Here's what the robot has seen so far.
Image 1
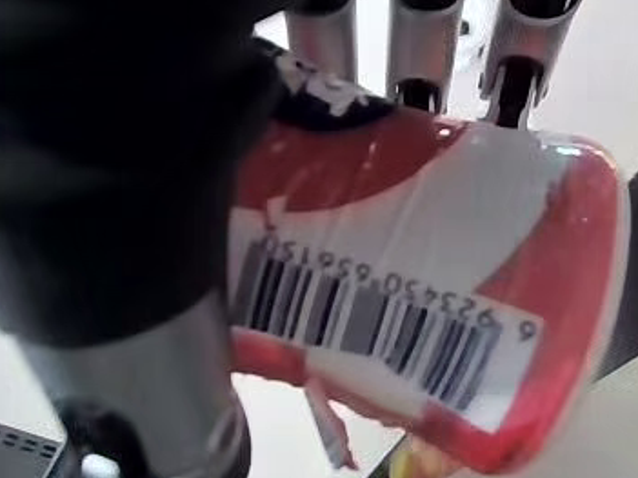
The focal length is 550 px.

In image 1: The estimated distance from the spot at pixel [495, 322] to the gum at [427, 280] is 12 millimeters.
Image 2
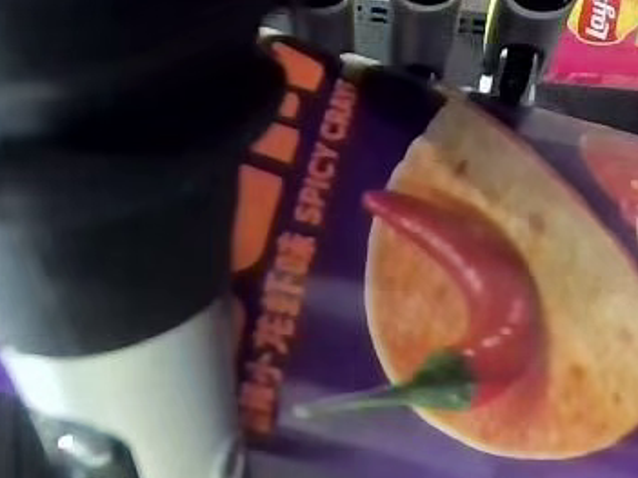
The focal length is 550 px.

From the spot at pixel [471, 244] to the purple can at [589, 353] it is 25 millimeters.
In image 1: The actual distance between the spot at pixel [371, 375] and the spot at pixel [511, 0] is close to 83 millimeters.
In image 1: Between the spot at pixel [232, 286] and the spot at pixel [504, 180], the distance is 49 millimeters.
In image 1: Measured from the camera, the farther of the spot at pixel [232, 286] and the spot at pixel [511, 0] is the spot at pixel [511, 0].
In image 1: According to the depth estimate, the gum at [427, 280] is 89 millimeters from the camera.
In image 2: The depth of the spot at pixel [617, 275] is 90 millimeters.
